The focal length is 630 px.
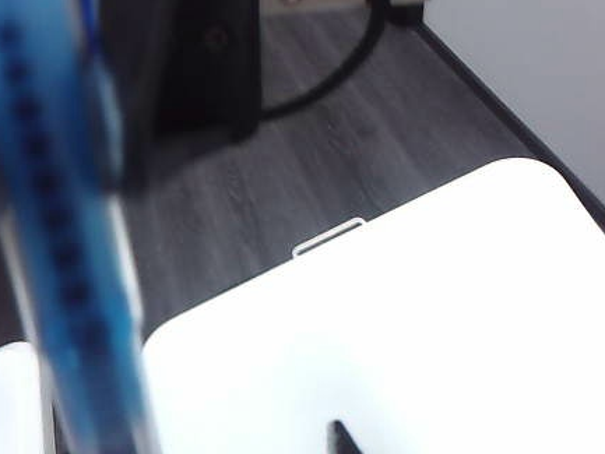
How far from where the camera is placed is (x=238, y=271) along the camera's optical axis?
151.1 centimetres

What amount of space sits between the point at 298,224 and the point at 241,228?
0.15 m

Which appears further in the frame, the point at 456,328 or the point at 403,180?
the point at 403,180

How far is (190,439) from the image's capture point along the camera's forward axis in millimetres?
575

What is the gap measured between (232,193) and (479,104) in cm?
68.5

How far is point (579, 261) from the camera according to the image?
58.8 centimetres

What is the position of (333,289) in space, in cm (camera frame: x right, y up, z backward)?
(3.0, -6.2, -63.7)

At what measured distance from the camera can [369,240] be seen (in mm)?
663

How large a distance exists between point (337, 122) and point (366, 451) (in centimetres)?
130.2

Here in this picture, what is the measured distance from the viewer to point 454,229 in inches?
25.39

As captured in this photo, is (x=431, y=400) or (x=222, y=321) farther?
(x=222, y=321)

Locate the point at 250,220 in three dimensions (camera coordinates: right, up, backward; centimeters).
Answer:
(-13.1, 1.8, -160.6)

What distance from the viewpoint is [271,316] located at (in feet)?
2.08

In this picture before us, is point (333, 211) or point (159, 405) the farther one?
point (333, 211)

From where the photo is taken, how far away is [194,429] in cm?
58.0

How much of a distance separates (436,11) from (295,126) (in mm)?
489

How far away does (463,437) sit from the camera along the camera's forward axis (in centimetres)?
52.3
